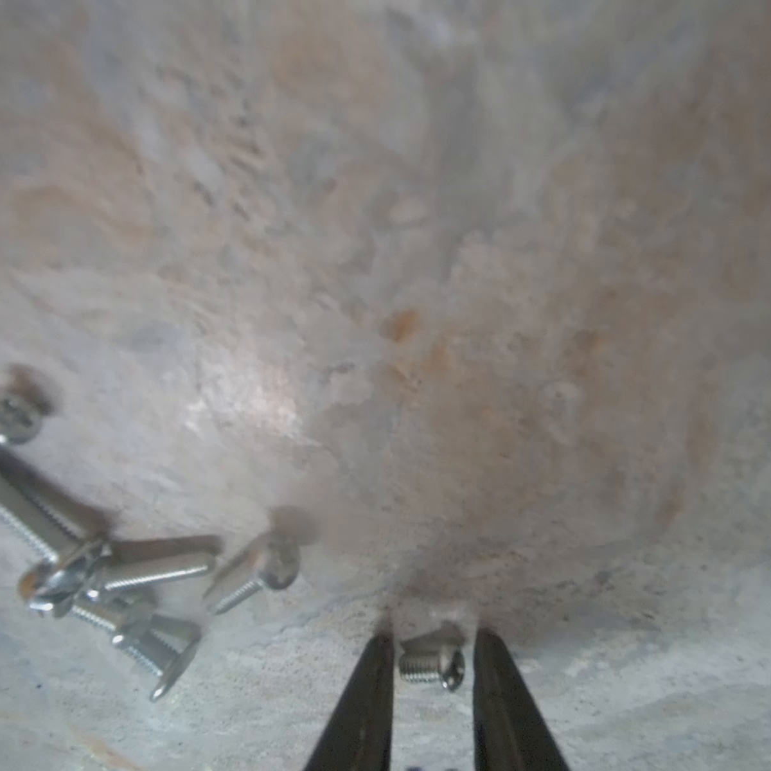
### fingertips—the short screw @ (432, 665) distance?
0.2 cm

